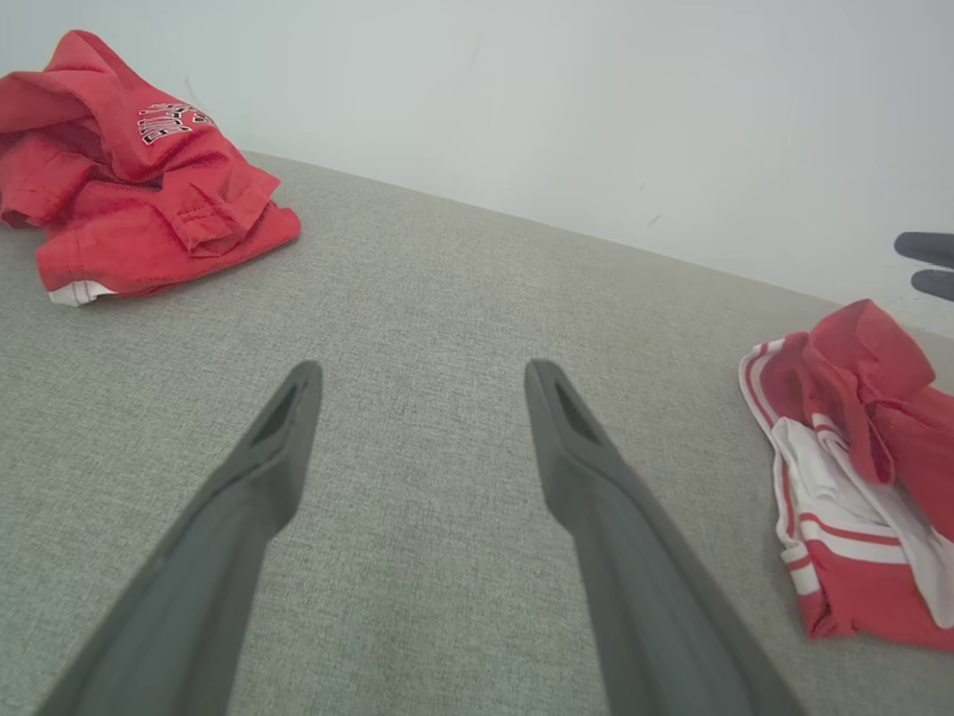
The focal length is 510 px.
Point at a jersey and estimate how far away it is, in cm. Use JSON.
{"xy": [114, 173], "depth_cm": 27.7}
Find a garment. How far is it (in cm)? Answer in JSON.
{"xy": [886, 485], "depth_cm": 23.6}
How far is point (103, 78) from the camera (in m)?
0.258
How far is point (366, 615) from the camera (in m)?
0.185
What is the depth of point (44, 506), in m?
0.190
